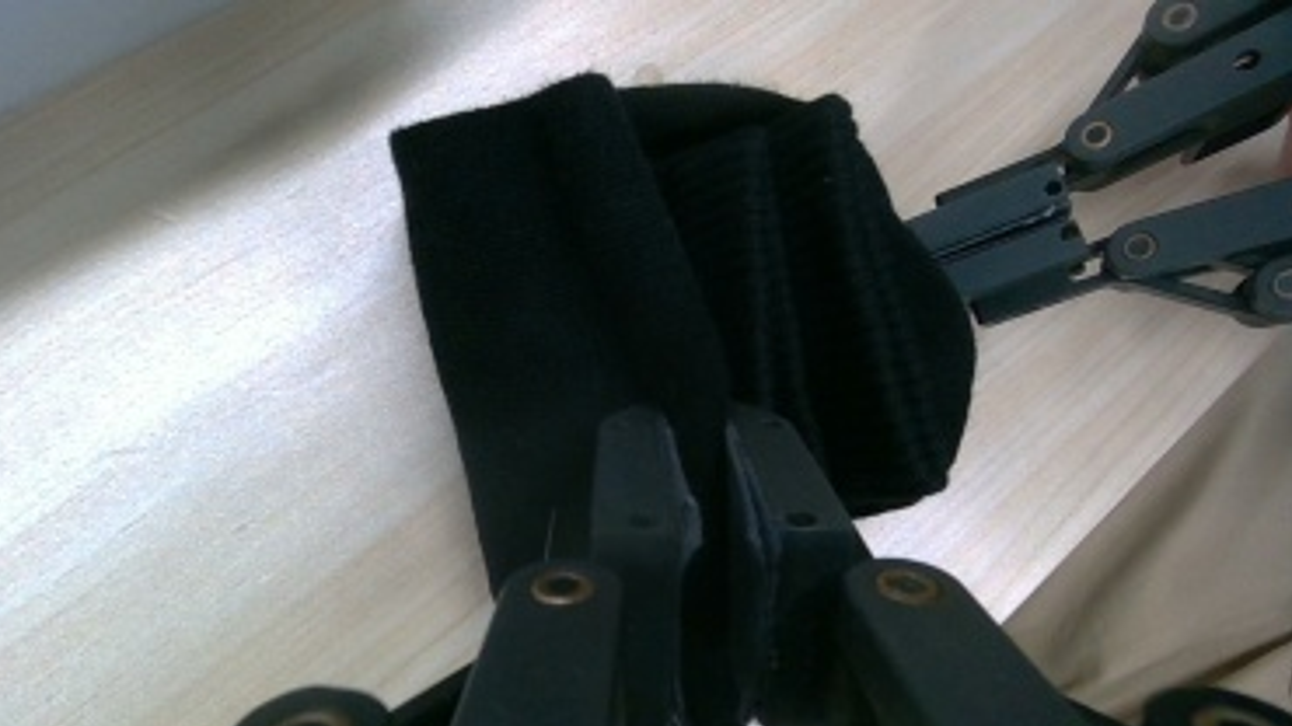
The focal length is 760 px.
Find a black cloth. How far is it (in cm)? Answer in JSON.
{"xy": [672, 263], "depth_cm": 10.3}
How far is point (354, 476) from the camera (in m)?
0.144
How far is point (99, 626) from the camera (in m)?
0.132
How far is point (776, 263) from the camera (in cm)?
11.8
